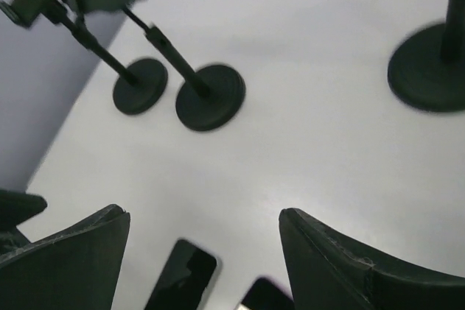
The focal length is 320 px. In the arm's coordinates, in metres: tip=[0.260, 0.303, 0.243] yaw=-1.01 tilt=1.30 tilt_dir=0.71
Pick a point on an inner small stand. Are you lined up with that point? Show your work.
Inner small stand: at (455, 62)
Where the gripper would land if it went straight down: (306, 267)
Error right in the image: about 0.175 m
Error up in the image: about 0.194 m
Image right, in the arm's axes = (cos(yaw), sin(yaw)) = (cos(-1.01), sin(-1.01)) = (0.532, -0.847)
Image up, in the arm's axes = (-sin(yaw), cos(yaw)) = (0.847, 0.532)
Move = error right * image right + error up * image up = 0.175 * (0.532, -0.847) + 0.194 * (0.847, 0.532) = (0.257, -0.045) m
New position = tip + move = (0.260, 0.303) + (0.257, -0.045) = (0.517, 0.258) m
Length of the move = sqrt(0.257^2 + (-0.045)^2) = 0.261 m
Lined up (within 0.02 m)? 0.261 >= 0.02, so no
